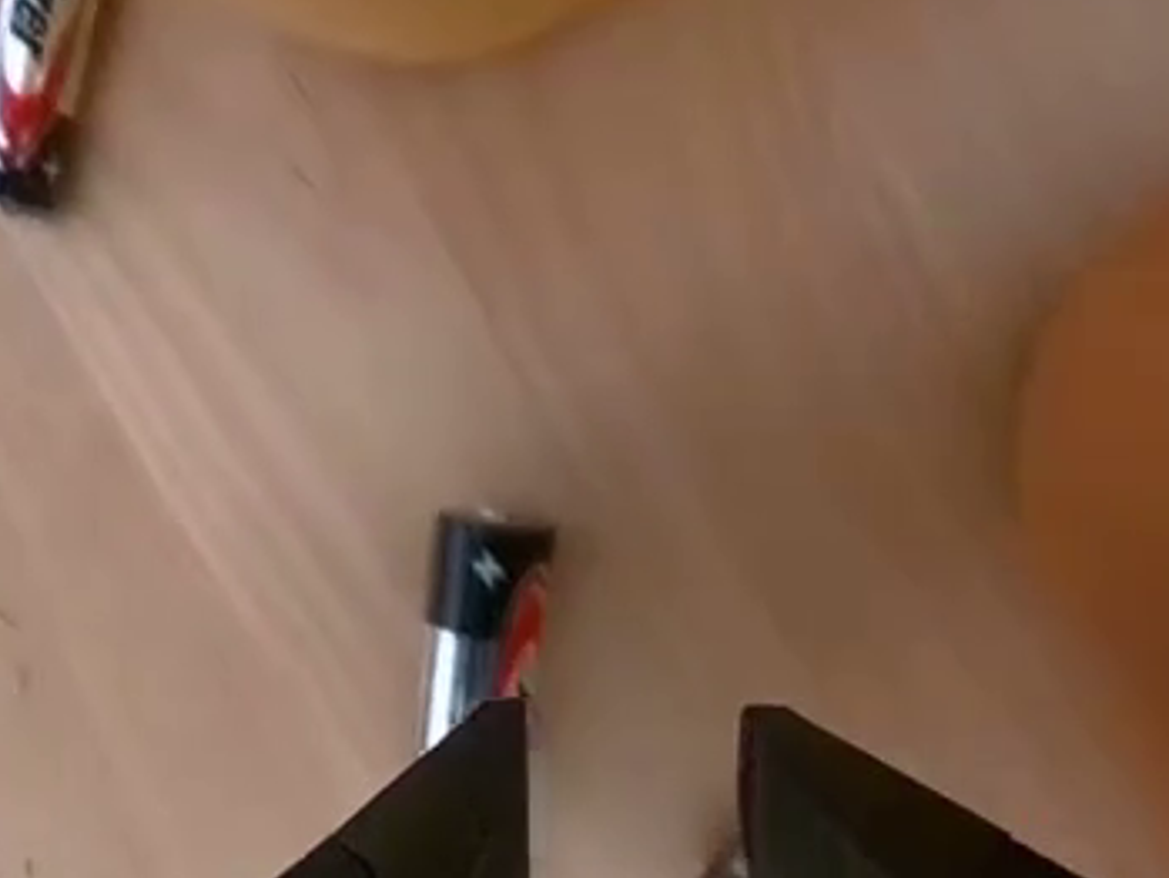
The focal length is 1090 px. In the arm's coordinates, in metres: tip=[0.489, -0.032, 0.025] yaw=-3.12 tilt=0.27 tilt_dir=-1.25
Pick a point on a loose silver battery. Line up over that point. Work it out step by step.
Loose silver battery: pixel (480, 628)
Going straight down, the gripper lands at: (653, 696)
Gap right in the image ≈ -0.021 m
Gap up in the image ≈ 0.009 m
Image right, in the arm's axes = (cos(yaw), sin(yaw)) = (cos(-3.12), sin(-3.12)) = (-1.000, -0.022)
Image up, in the arm's axes = (-sin(yaw), cos(yaw)) = (0.022, -1.000)
Move = gap right · image right + gap up · image up = -0.021 · (-1.000, -0.022) + 0.009 · (0.022, -1.000) = (0.021, -0.009) m
Target = tip + move = (0.489, -0.032) + (0.021, -0.009) = (0.510, -0.041) m
Length of the move = √(0.021² + (-0.009)²) = 0.023 m
Already lined up (within 0.02 m)? 0.023 ≥ 0.02, so no
